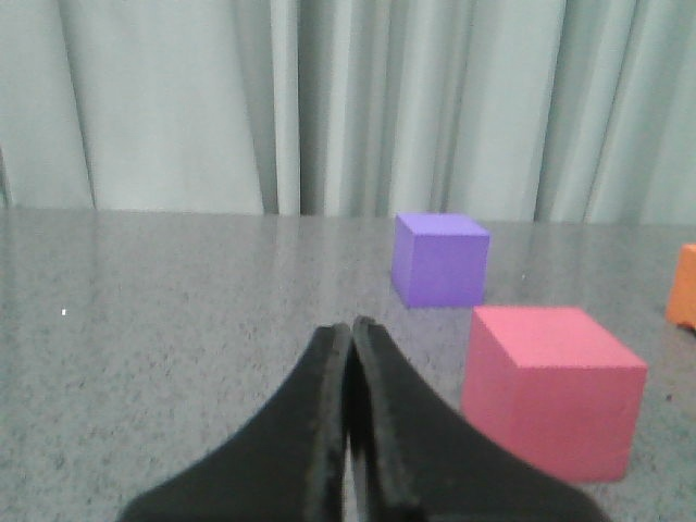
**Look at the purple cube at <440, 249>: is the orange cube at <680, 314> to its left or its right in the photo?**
right

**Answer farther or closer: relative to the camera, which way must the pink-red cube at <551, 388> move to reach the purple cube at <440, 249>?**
farther

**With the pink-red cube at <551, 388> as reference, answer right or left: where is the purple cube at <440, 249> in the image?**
left

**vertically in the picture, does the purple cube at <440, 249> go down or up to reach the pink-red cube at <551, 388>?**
down

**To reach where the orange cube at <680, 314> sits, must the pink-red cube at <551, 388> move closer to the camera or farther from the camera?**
farther

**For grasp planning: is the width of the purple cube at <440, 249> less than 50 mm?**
No.

